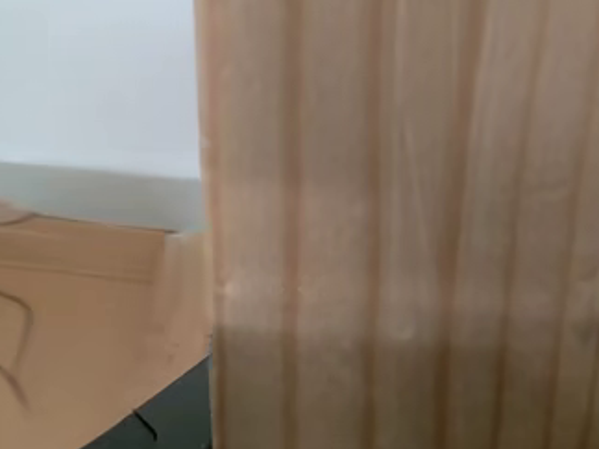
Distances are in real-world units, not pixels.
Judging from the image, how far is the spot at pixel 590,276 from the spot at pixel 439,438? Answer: Around 2.1 cm.
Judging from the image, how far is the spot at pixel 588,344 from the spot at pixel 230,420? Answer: Around 3.4 cm.
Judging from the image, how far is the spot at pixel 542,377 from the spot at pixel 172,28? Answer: Around 55.4 cm.
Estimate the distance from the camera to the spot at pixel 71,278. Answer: Around 50.9 cm.
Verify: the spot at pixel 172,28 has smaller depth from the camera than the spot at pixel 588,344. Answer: No.
